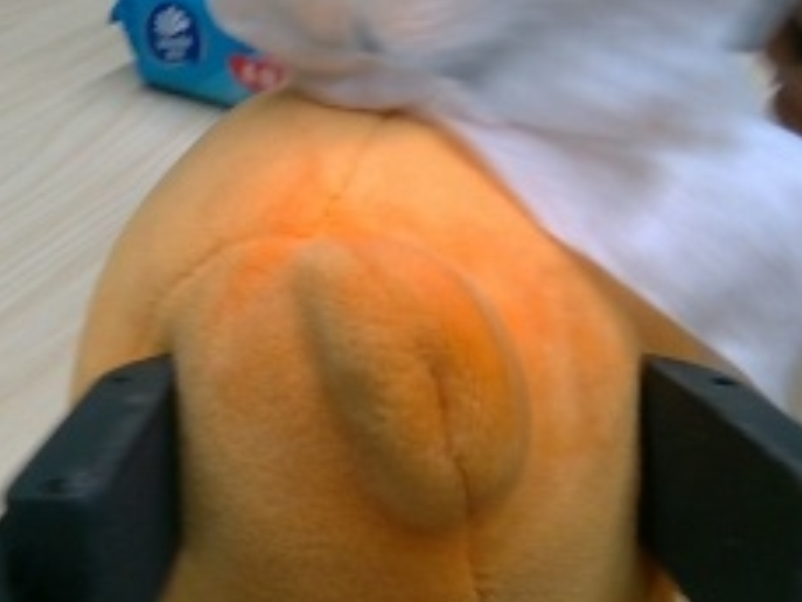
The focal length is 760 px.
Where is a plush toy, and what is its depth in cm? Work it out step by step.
Location: (516, 208)
Endpoints: (82, 357), (793, 357)
Size in the image = 793 − 82 = 711 px
Real size ≈ 11.0 cm
Depth = focal length × real size ÷ size in the image = 760 × 11.0 ÷ 711 = 11.8 cm
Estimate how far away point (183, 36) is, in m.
0.336
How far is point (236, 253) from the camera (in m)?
0.084
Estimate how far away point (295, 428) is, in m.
0.079
